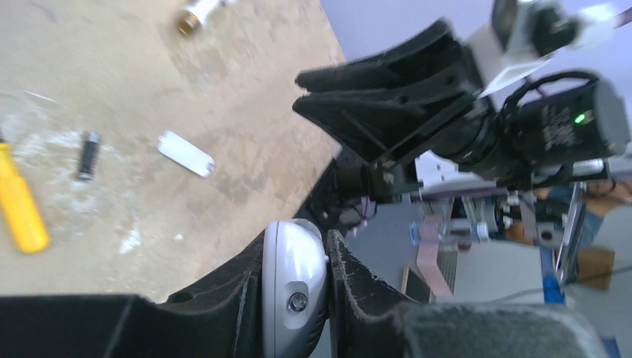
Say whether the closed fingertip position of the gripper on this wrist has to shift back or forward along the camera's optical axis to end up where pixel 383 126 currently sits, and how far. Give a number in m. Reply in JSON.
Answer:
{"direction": "forward", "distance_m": 0.094}

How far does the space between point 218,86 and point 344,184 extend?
26.0cm

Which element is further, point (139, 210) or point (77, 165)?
point (139, 210)

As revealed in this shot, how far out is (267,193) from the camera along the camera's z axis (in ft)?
1.470

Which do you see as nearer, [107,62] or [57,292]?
[57,292]

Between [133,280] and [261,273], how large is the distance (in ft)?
0.865

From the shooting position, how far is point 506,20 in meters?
0.200

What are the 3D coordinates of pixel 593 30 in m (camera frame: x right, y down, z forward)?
(0.159, -0.088, 0.185)

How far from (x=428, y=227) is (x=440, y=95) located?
0.678 m

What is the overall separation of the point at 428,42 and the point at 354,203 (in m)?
0.380

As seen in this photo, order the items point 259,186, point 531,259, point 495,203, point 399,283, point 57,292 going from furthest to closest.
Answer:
point 531,259 → point 495,203 → point 399,283 → point 259,186 → point 57,292

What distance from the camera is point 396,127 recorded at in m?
0.240

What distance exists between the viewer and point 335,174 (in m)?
0.572

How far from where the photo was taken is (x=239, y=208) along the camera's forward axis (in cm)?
40.6

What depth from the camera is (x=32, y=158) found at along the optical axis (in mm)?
249

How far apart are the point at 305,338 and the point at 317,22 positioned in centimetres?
63.3

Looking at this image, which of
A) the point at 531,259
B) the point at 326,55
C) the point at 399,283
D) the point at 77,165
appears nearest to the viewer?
the point at 77,165

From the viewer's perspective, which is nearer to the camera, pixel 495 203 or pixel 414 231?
pixel 414 231

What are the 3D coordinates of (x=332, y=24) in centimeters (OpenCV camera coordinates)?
(2.4, -34.7, 70.6)

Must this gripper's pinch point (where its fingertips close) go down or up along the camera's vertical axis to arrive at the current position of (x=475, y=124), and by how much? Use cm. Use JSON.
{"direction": "up", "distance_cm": 6.9}

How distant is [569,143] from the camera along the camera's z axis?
0.225 m

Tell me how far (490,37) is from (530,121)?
0.237 ft

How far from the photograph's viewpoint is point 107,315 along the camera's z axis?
3.2cm

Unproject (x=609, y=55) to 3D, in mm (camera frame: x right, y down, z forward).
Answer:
(522, -228, 574)

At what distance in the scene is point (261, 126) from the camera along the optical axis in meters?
0.457

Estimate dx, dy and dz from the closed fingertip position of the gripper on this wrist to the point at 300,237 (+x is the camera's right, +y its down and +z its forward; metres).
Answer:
(0.002, -0.008, -0.054)

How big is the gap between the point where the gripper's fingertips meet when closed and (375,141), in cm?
13.0
